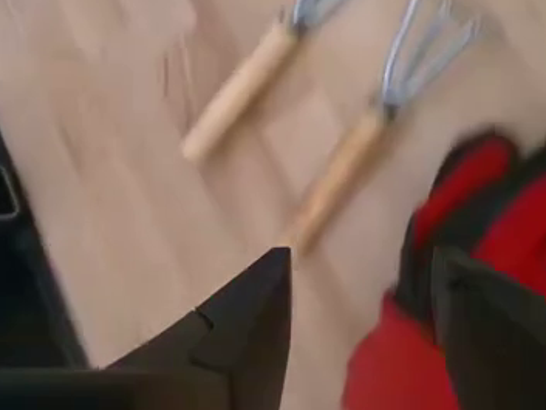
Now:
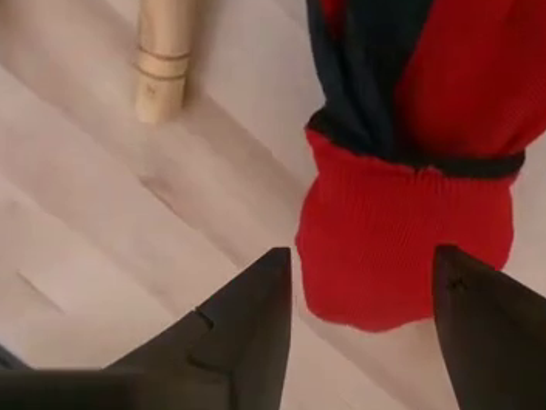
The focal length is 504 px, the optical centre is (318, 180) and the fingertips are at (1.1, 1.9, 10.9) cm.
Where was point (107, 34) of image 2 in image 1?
[279, 195]
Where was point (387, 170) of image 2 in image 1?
[423, 335]
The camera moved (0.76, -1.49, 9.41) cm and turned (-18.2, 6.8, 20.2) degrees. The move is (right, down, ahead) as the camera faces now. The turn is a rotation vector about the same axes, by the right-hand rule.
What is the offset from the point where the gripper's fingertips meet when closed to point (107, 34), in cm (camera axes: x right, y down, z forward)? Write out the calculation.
Match in image 1: (279, 195)
Lens distortion: small
Corrected for the turn = (279, 195) rotated by (18.2, -6.8, -20.2) degrees = (195, 58)
Parallax in x = 195 − 107 = 88 px
Pixels from centre = 195 − 318 = -123 px
Depth = (focal length × move right − pixels from centre × move ahead) ÷ parallax = (504 × 0.76 − (-123) × 9.41) ÷ 88 = (383.04 − (-1157.43)) ÷ 88 = 1540.47 ÷ 88 = 17.5 cm
Right of the camera = (x − centre x) × depth ÷ focal length = (107 − 318) × 17.5 ÷ 504 = -7.3 cm
Down from the camera = (y − centre y) × depth ÷ focal length = (34 − 180) × 17.5 ÷ 504 = -5.1 cm
Offset = (right, down, depth) − fingertips = (-7.3, -5.1, 17.5) − (1.1, 1.9, 10.9) = (-8.4, -7.0, 6.6) cm
Between the fingers? no
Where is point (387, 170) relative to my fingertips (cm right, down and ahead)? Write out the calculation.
Match in image 1: (423, 335)
Lens distortion: small
Corrected for the turn = (423, 335) rotated by (18.2, -6.8, -20.2) degrees = (377, 139)
Parallax in y = 139 − 170 = -31 px
Pixels from centre = 139 − 180 = -41 px
Depth = (focal length × move down − pixels from centre × move ahead) ÷ parallax = (504 × (-1.49) − (-41) × 9.41) ÷ (-31) = (-750.96 − (-385.81)) ÷ (-31) = -365.15 ÷ (-31) = 11.8 cm
Right of the camera = (x − centre x) × depth ÷ focal length = (387 − 318) × 11.8 ÷ 504 = 1.6 cm
Down from the camera = (y − centre y) × depth ÷ focal length = (170 − 180) × 11.8 ÷ 504 = -0.2 cm
Offset = (right, down, depth) − fingertips = (1.6, -0.2, 11.8) − (1.1, 1.9, 10.9) = (0.5, -2.1, 0.9) cm
Between the fingers? no
